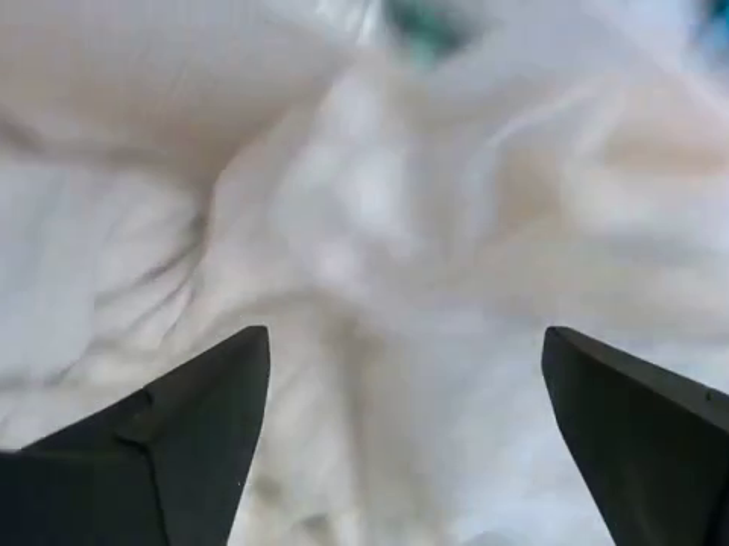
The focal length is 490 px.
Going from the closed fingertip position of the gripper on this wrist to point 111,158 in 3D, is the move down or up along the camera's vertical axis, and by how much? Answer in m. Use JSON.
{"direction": "up", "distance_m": 0.073}

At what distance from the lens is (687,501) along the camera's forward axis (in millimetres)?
67

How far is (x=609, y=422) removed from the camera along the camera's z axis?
8.4 centimetres

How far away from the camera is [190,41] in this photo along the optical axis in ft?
0.788

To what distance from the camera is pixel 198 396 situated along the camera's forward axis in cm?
7.2

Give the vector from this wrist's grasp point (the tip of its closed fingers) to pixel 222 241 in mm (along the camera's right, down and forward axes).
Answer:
(-84, -34, 141)

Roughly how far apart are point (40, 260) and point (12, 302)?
0.022m

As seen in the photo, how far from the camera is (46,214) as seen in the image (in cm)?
22.2

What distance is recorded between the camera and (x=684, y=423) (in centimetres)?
6.7

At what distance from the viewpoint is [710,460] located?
0.207 feet

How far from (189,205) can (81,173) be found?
5.0 cm

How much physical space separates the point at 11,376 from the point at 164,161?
0.122 m

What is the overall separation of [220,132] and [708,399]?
238 millimetres

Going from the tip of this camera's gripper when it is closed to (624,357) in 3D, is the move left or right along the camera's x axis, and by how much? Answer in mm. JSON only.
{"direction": "right", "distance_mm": 36}

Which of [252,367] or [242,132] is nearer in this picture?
[252,367]

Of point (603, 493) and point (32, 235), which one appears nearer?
point (603, 493)

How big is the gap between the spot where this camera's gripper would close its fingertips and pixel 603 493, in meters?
0.045

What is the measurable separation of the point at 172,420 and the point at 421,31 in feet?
0.976

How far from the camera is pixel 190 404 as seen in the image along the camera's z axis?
6.9 cm

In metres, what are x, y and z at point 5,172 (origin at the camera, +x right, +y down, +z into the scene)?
(-0.159, -0.045, 0.213)

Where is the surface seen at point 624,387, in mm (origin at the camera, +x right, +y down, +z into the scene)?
(43, 19, 80)

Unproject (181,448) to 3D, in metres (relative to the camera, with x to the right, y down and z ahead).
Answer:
(-0.025, 0.024, 0.066)

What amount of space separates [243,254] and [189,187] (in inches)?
1.74

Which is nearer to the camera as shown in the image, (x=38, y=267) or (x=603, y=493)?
(x=603, y=493)

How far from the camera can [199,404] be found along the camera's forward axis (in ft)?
0.233
